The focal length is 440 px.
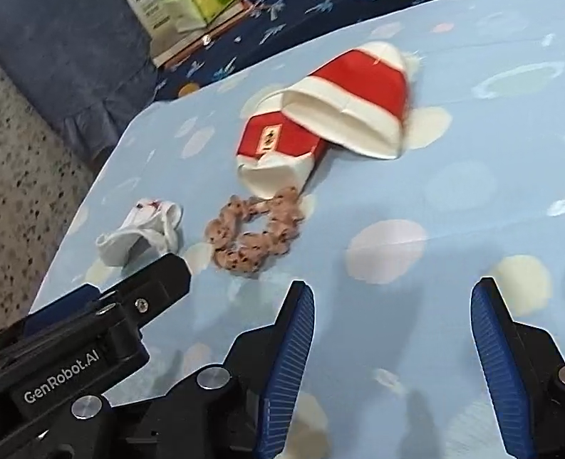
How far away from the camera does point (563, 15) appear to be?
29.7 cm

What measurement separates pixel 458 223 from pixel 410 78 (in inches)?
6.52

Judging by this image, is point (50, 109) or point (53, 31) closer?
point (53, 31)

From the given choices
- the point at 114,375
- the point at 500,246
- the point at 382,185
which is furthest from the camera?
the point at 382,185

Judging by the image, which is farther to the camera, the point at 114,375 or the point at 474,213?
the point at 474,213

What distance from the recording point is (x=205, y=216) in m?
0.370

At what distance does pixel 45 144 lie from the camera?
2.739 ft

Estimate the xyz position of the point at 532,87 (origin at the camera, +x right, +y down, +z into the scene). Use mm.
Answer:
(173, -100, 263)

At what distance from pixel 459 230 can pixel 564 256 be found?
0.202ft

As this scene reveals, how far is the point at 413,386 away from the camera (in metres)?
0.193

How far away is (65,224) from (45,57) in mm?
376

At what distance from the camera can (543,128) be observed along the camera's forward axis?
0.237 metres

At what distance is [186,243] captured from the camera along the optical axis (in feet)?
1.189

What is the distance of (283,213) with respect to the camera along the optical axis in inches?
11.75

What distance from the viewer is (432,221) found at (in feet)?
0.800

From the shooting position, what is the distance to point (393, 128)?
288 millimetres

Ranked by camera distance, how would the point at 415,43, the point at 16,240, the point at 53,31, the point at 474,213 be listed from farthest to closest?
1. the point at 53,31
2. the point at 16,240
3. the point at 415,43
4. the point at 474,213

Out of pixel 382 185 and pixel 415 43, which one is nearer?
pixel 382 185

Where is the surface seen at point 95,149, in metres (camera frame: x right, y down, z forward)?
(-0.470, -0.182, 1.014)

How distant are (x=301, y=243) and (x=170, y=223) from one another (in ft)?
0.434

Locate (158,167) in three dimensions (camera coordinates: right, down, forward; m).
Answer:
(-0.144, -0.067, 0.491)

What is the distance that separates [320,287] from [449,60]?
0.223 meters

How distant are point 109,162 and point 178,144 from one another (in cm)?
18.5
